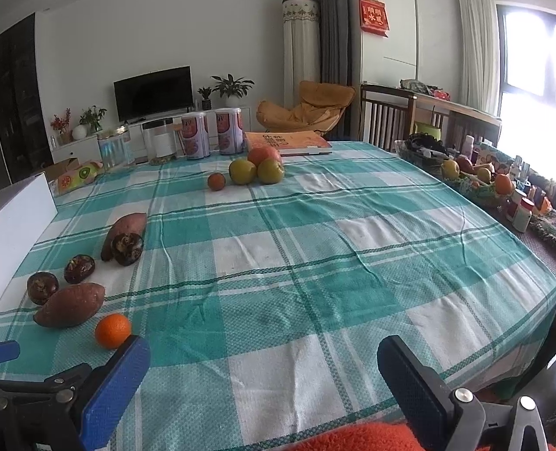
Q: Pixel (327, 253) vs pixel (336, 69), which is nearer the lens?
A: pixel (327, 253)
Q: What's the distance to pixel (473, 290) from the camera position?
A: 25.0 cm
Q: Relative to pixel (365, 199), how far back does pixel (253, 134) sit?
A: 27.5 cm
Q: Depth to pixel (264, 445), please.
A: 13.1 cm
Q: From the camera, how far is pixel (398, 248)?
A: 32.0 cm
Q: Tell me the distance between pixel (327, 253) and pixel (264, 445).
A: 22.1 cm
Q: how far pixel (253, 134) from pixel (473, 290)
A: 64.1 cm
